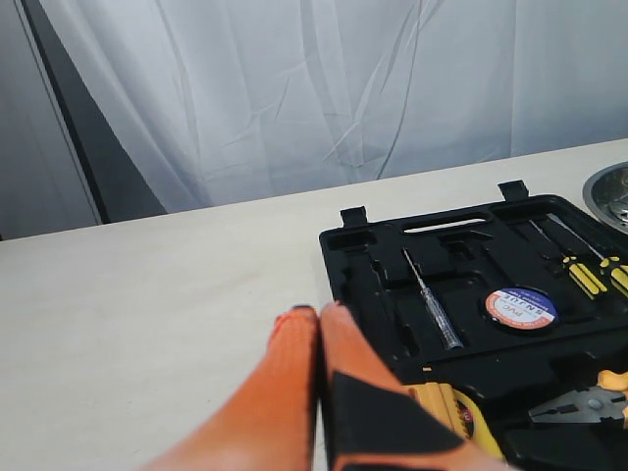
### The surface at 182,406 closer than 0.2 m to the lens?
no

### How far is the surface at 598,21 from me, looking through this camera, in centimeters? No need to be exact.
around 67 cm

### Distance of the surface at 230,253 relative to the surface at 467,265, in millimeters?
around 272 mm

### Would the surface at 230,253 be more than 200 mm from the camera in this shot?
yes

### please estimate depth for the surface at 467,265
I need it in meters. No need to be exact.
around 0.48 m

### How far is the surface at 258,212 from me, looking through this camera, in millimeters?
around 663 mm

